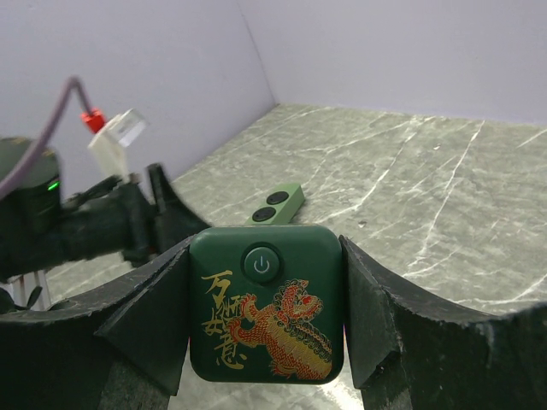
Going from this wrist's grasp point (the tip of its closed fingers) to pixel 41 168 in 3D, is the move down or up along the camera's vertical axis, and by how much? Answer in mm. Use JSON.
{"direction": "up", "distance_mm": 43}

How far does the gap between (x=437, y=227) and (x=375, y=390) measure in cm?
37.1

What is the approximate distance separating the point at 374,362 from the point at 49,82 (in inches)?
31.06

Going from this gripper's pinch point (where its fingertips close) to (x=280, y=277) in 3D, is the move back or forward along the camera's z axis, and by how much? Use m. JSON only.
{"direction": "back", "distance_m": 0.032}

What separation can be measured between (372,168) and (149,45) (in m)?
0.564

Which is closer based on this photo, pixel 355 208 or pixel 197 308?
pixel 197 308

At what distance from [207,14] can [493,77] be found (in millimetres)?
638

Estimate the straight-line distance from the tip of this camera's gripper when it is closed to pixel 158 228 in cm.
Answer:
20.0

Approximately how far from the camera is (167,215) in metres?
0.324

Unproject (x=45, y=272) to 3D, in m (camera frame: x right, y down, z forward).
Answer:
(-0.486, 0.145, 0.690)

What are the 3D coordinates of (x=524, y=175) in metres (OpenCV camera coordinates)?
(0.316, -0.036, 0.429)

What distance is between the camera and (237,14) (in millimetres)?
849

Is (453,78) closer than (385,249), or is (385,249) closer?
(385,249)

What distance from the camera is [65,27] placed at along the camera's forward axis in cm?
64.3

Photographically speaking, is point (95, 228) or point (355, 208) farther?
point (355, 208)

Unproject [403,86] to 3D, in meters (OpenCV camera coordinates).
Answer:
(0.234, -0.219, 0.629)

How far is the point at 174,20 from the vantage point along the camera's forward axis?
762mm

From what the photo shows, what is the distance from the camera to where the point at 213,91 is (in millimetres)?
867

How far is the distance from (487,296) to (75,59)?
2.623 feet

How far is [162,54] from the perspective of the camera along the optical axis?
2.511ft

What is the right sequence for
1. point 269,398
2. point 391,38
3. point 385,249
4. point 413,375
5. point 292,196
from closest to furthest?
point 413,375 < point 269,398 < point 385,249 < point 292,196 < point 391,38

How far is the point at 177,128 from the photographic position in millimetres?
834

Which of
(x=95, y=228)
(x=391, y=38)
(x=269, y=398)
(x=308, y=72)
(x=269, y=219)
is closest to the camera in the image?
(x=95, y=228)

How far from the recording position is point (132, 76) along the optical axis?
738 millimetres

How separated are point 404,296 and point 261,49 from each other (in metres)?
0.910

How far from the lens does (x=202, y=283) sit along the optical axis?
0.119 meters

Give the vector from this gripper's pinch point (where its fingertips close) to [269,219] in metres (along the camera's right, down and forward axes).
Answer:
(-0.009, 0.004, 0.336)
